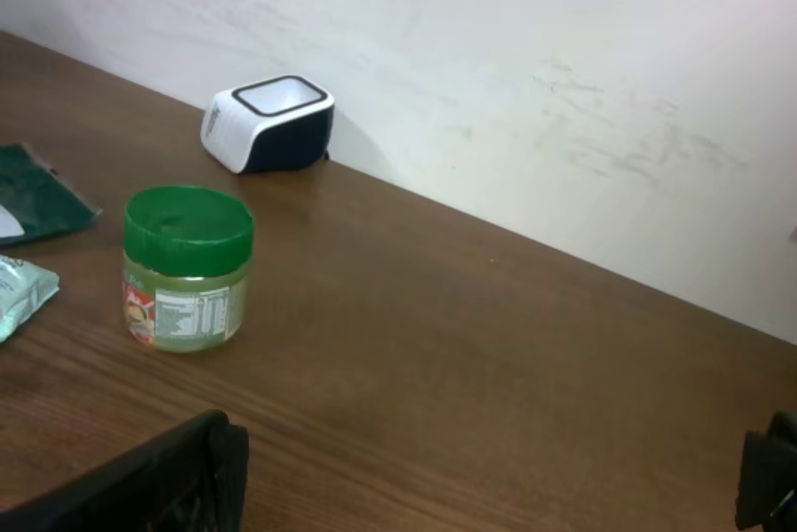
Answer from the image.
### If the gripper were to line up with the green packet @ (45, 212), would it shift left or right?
left

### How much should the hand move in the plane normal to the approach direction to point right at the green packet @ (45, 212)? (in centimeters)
31.1 to the left, then 3.8 down

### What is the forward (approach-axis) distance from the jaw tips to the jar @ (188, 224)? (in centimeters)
17.8

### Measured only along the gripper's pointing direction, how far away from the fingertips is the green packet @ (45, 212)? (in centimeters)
25.7

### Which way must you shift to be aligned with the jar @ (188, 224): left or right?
left

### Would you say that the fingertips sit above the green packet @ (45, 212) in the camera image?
no

